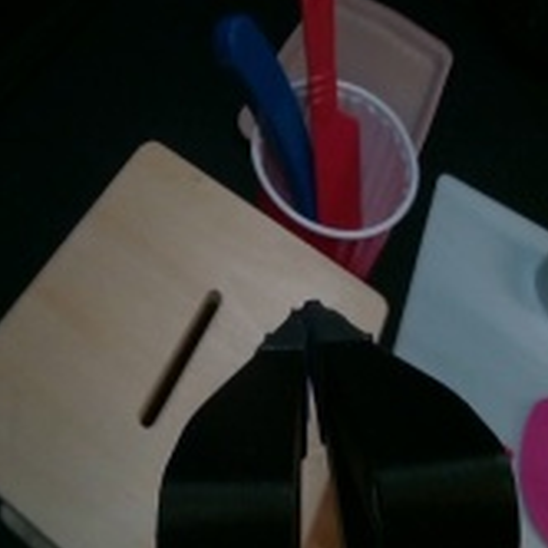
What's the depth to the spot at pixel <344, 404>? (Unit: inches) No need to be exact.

4

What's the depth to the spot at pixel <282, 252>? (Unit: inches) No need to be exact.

11

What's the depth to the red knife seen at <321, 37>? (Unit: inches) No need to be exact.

12

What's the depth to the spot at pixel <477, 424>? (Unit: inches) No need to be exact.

3

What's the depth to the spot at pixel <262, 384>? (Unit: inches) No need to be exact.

4

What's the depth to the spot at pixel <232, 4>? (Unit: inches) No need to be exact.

20

